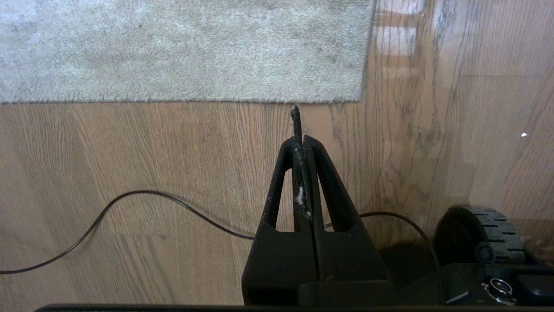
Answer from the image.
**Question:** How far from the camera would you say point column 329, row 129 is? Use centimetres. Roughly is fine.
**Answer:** 48 centimetres.

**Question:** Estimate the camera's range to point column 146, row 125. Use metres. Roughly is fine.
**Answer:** 0.48 metres.

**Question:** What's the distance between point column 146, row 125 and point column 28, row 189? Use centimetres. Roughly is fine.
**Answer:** 30 centimetres.

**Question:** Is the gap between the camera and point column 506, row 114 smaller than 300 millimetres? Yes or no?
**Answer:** No.

